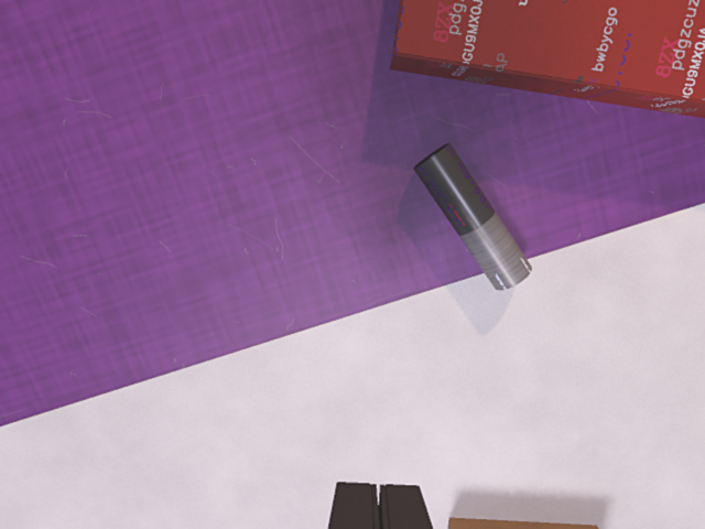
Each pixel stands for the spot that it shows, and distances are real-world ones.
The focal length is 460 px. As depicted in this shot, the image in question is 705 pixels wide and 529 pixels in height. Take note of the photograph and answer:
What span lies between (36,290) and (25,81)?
0.303 ft

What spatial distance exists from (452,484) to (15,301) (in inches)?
9.03

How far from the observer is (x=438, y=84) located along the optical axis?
0.646ft

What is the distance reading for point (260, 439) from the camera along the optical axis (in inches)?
9.08

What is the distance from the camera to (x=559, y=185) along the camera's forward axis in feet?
0.674

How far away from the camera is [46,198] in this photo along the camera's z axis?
207 mm

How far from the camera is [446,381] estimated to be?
0.735ft

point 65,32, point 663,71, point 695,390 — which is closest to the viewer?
point 663,71

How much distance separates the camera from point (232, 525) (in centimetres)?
24.1

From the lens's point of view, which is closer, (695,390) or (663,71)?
(663,71)

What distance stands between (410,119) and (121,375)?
0.594 ft

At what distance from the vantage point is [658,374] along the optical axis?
22.3cm

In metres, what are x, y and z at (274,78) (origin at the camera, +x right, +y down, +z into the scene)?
(-0.033, -0.079, 0.197)

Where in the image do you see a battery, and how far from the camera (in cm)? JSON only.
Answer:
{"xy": [473, 217], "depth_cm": 19.0}

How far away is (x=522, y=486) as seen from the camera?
0.236 meters

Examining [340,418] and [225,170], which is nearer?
[225,170]

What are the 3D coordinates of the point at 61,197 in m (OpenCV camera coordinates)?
(-0.130, -0.030, 0.207)

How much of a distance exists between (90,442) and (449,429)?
179mm
